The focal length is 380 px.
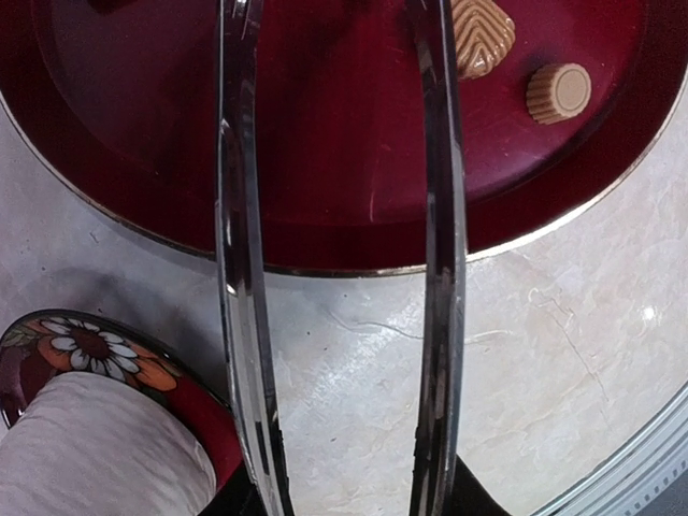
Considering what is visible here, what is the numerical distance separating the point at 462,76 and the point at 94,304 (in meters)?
0.168

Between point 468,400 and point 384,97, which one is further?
point 468,400

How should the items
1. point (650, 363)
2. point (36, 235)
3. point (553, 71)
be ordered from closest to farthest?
point (553, 71) < point (36, 235) < point (650, 363)

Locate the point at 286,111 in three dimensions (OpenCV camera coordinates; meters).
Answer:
(-0.019, -0.049, 0.119)

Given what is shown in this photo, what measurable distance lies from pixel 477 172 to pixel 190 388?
13.7 centimetres

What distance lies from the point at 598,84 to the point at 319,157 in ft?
0.379

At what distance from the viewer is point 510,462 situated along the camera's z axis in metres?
0.176

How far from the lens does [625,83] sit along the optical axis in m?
0.115

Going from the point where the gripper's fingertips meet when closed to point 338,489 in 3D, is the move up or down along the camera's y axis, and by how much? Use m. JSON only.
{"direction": "down", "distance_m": 0.071}

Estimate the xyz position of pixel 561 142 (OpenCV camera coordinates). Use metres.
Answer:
(0.083, -0.044, 0.124)

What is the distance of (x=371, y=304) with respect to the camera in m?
0.144

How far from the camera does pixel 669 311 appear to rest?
15.4cm

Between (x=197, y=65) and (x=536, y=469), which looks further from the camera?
(x=536, y=469)

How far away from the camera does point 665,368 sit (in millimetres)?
166

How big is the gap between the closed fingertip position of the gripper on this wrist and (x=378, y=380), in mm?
61

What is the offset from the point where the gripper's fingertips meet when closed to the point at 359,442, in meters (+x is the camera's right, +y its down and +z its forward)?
(0.006, 0.035, 0.070)

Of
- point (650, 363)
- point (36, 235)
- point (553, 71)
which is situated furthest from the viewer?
point (650, 363)

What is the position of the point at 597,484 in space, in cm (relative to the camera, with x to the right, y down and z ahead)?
(17.8, 15.9, 19.3)

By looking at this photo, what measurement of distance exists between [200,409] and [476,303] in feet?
0.401

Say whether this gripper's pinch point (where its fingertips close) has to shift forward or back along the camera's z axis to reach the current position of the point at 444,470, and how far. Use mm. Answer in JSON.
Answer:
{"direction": "back", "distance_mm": 26}

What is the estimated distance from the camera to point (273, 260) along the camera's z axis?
11.0 cm

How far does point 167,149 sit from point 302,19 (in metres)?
0.065

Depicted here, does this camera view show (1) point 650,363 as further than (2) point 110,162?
Yes

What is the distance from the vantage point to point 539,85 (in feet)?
0.360

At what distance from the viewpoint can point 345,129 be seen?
0.121m

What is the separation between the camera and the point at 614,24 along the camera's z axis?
0.357 feet
